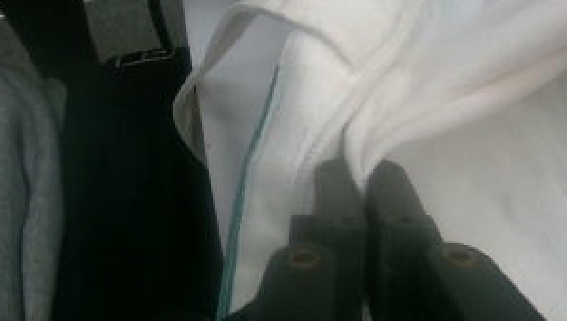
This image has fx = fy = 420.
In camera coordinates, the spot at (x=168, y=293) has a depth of 0.261 meters.
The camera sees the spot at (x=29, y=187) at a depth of 0.264 meters.
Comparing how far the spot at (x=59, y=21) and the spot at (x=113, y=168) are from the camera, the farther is the spot at (x=59, y=21).
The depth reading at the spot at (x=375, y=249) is 0.079 meters.
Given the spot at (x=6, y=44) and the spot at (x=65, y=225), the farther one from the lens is the spot at (x=6, y=44).
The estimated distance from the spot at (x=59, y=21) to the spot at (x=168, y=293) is 0.295 meters.
